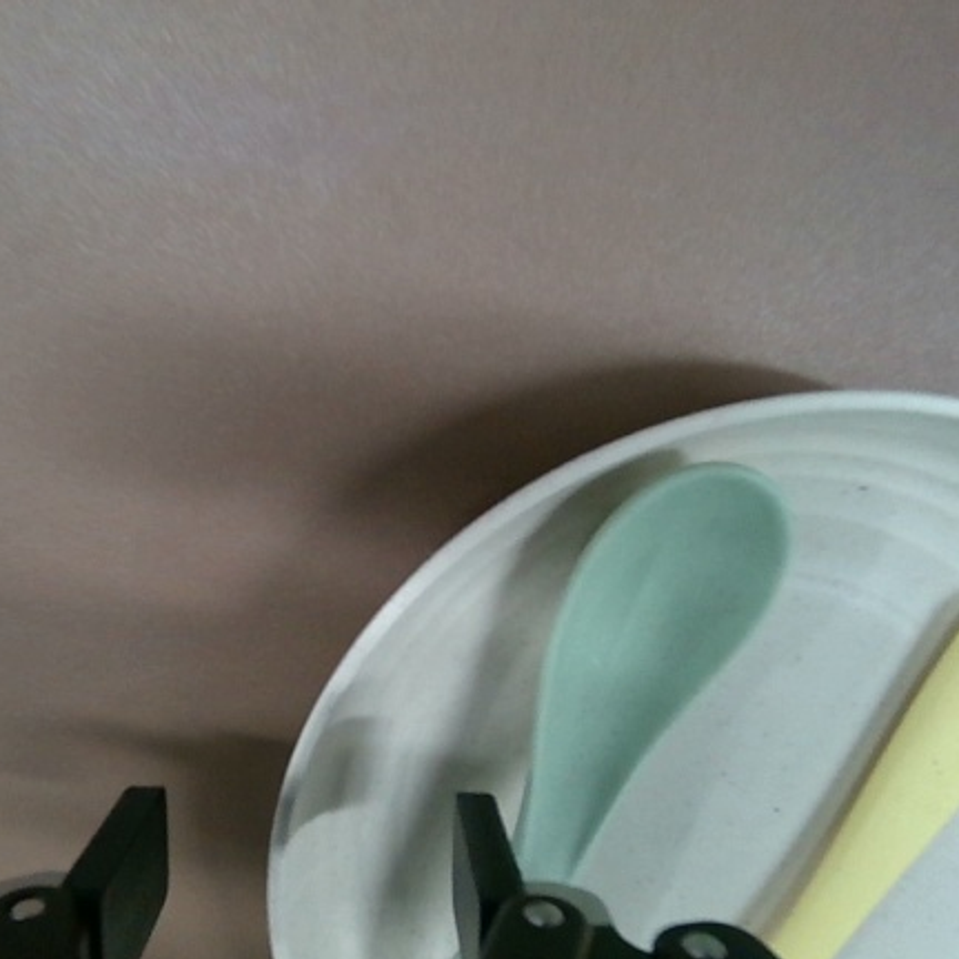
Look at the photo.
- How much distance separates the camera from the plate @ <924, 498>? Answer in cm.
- 16.7 cm
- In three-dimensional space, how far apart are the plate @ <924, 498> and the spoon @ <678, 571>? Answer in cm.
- 5.2 cm
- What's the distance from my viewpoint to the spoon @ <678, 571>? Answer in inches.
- 6.5 in
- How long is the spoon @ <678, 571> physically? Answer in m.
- 0.075 m
